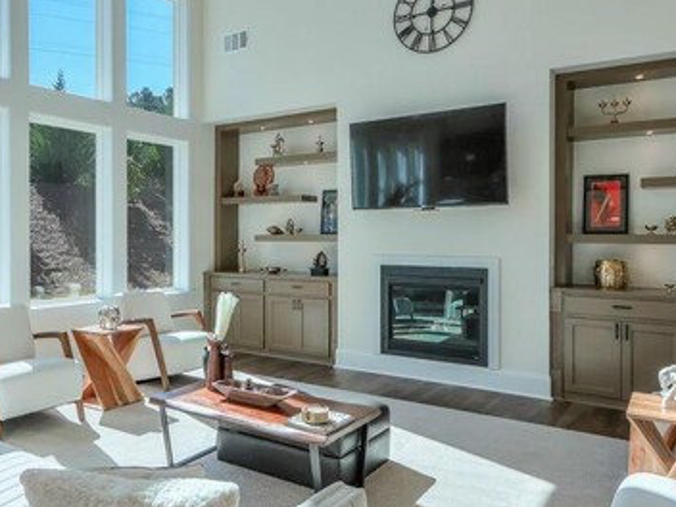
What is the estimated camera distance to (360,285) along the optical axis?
6.19 m

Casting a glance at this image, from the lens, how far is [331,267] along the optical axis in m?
6.77

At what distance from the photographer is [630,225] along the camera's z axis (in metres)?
5.41

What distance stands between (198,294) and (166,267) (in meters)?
0.52

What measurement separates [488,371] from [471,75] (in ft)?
8.69

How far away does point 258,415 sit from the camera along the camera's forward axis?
122 inches

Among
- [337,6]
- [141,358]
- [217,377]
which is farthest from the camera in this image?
[337,6]

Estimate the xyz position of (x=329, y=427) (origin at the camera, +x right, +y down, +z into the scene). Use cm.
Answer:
(-6, 84, 293)

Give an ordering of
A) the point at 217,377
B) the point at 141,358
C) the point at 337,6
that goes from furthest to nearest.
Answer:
the point at 337,6, the point at 141,358, the point at 217,377

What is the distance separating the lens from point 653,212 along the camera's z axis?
536 centimetres

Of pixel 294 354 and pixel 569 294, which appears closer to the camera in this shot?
pixel 569 294

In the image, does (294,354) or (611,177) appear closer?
(611,177)

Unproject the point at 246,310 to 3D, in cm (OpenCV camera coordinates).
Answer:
(-107, 65, 686)

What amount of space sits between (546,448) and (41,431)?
11.1 ft

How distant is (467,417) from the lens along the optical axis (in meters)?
4.68

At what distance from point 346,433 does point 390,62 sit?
4079 millimetres

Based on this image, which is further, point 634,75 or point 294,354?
point 294,354

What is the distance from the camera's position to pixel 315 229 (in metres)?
6.88

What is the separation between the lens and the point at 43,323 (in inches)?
203

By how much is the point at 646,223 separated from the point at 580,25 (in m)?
1.71

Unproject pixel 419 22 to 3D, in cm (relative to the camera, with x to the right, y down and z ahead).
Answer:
(74, -219, 582)

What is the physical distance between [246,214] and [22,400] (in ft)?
13.1

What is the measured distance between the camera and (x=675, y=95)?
530 cm
